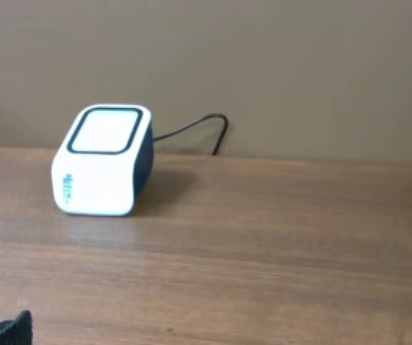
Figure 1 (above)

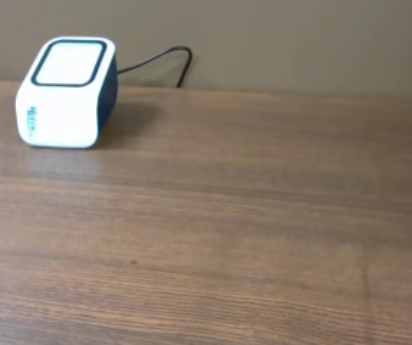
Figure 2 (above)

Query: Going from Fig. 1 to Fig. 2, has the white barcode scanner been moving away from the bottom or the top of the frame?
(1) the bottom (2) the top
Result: 1
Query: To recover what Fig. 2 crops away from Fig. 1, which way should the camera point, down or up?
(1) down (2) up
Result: 2
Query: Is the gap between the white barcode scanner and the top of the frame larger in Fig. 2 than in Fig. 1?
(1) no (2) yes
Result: 1
